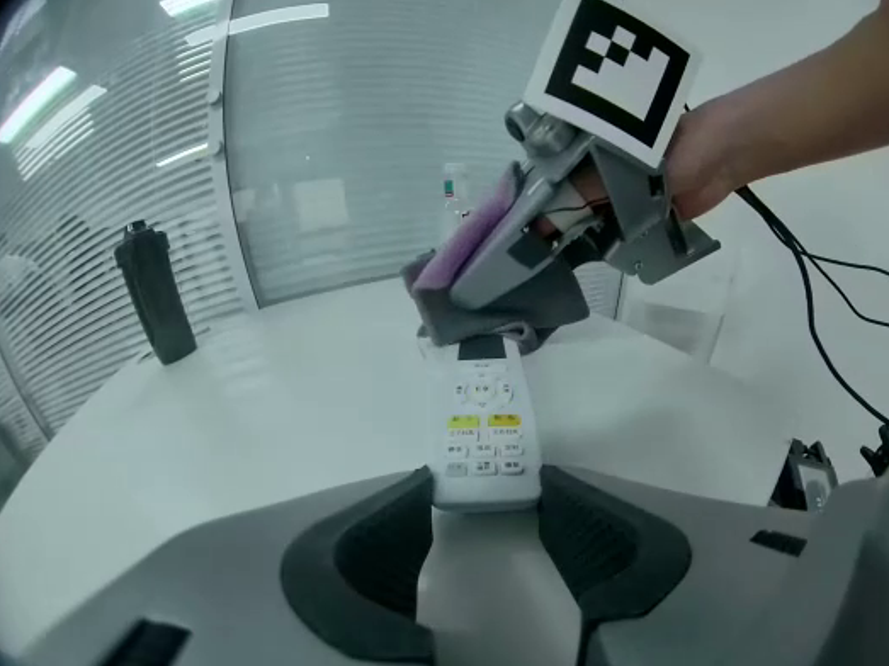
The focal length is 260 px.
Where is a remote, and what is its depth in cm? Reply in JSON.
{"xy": [481, 422], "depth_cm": 10.9}
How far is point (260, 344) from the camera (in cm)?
26.1
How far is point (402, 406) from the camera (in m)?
0.16
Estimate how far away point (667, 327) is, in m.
0.60
